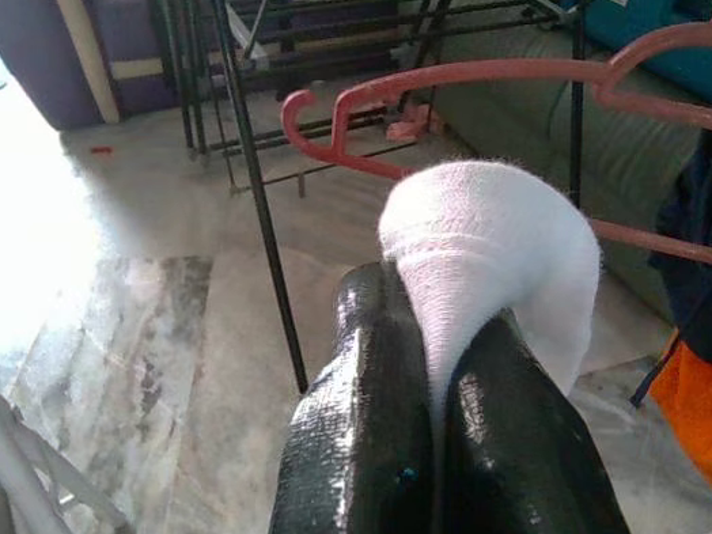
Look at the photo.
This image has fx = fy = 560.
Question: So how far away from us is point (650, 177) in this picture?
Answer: 35.0in.

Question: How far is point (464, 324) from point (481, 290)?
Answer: 0.2in.

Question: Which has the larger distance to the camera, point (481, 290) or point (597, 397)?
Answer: Point (597, 397).

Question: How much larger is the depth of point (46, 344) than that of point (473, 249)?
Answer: 37.2in.

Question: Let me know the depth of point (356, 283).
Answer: 3.1in.

